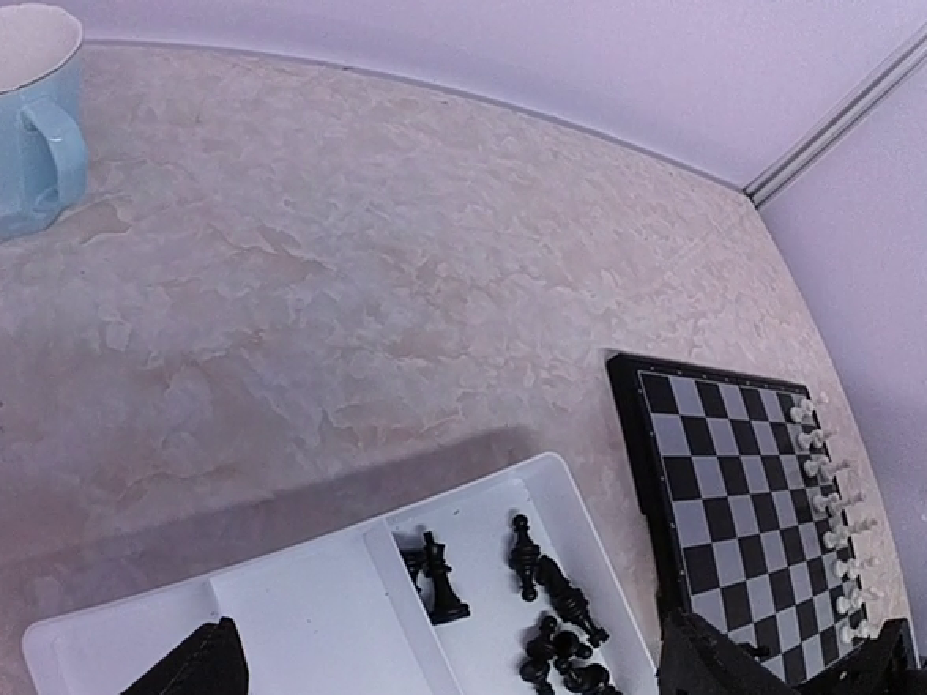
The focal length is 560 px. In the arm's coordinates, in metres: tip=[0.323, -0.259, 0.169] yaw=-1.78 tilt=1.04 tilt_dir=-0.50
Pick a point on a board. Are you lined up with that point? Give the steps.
Board: pixel (727, 495)
Going straight down, the gripper lands at: (293, 659)
Offset right in the image ≈ 0.293 m
Offset up in the image ≈ 0.101 m
Image right, in the arm's axes = (cos(yaw), sin(yaw)) = (cos(-1.78), sin(-1.78)) = (-0.208, -0.978)
Image up, in the arm's axes = (-sin(yaw), cos(yaw)) = (0.978, -0.208)
Move = offset right × image right + offset up × image up = 0.293 × (-0.208, -0.978) + 0.101 × (0.978, -0.208) = (0.038, -0.308) m
Target = tip + move = (0.323, -0.259) + (0.038, -0.308) = (0.361, -0.567) m
Length of the move = √(0.038² + (-0.308)²) = 0.310 m
Lined up (within 0.02 m)? 0.310 ≥ 0.02, so no
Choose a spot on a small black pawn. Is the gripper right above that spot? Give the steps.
Small black pawn: pixel (524, 558)
Going straight down, the gripper lands at: (293, 659)
Offset right in the image ≈ 0.113 m
Offset up in the image ≈ 0.054 m
Image right, in the arm's axes = (cos(yaw), sin(yaw)) = (cos(-1.78), sin(-1.78)) = (-0.208, -0.978)
Image up, in the arm's axes = (-sin(yaw), cos(yaw)) = (0.978, -0.208)
Move = offset right × image right + offset up × image up = 0.113 × (-0.208, -0.978) + 0.054 × (0.978, -0.208) = (0.029, -0.122) m
Target = tip + move = (0.323, -0.259) + (0.029, -0.122) = (0.352, -0.381) m
Length of the move = √(0.029² + (-0.122)²) = 0.125 m
Lined up (within 0.02 m)? 0.125 ≥ 0.02, so no
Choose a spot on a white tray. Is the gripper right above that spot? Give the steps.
White tray: pixel (355, 676)
Going straight down, the gripper lands at: (293, 659)
Offset right in the image ≈ 0.029 m
Offset up in the image ≈ -0.007 m
Image right, in the arm's axes = (cos(yaw), sin(yaw)) = (cos(-1.78), sin(-1.78)) = (-0.208, -0.978)
Image up, in the arm's axes = (-sin(yaw), cos(yaw)) = (0.978, -0.208)
Move = offset right × image right + offset up × image up = 0.029 × (-0.208, -0.978) + (-0.007) × (0.978, -0.208) = (-0.013, -0.027) m
Target = tip + move = (0.323, -0.259) + (-0.013, -0.027) = (0.310, -0.286) m
Length of the move = √((-0.013)² + (-0.027)²) = 0.030 m
Lined up (within 0.02 m)? 0.030 ≥ 0.02, so no
